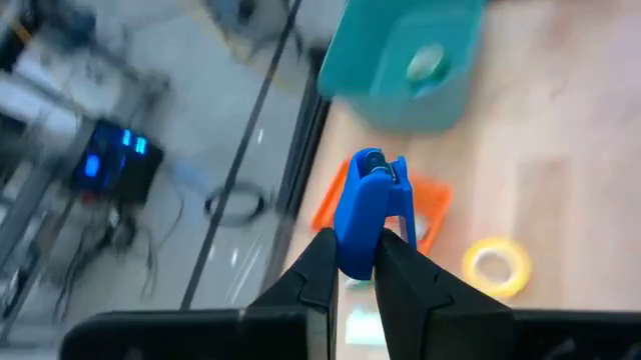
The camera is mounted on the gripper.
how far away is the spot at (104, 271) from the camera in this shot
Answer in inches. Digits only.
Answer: 89.7
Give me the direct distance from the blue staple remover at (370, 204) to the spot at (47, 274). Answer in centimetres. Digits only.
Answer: 308.4
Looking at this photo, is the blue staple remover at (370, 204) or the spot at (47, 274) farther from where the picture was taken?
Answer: spot at (47, 274)
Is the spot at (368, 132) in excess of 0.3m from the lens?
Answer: yes
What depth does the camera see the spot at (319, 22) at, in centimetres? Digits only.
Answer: 209.9
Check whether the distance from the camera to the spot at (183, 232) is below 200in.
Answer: yes
